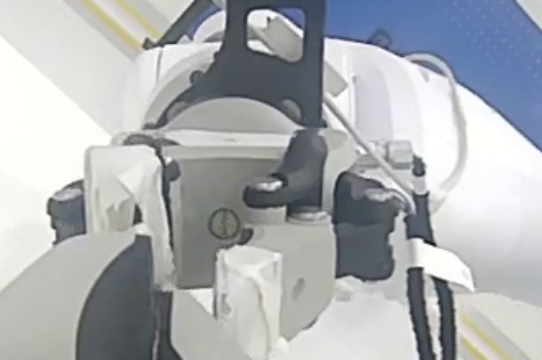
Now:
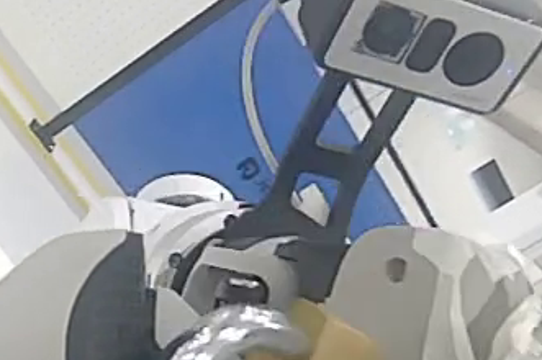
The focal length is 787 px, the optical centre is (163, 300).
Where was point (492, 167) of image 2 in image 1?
out of view
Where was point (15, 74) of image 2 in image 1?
out of view
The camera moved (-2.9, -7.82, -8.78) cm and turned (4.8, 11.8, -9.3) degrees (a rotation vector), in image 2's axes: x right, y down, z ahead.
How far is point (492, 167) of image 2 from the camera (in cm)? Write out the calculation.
Same point in image 1: out of view, so can't triangulate
Depth ≈ 739.6 cm
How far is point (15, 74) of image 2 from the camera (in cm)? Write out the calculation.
Same point in image 1: out of view, so can't triangulate
Depth ≈ 309.4 cm
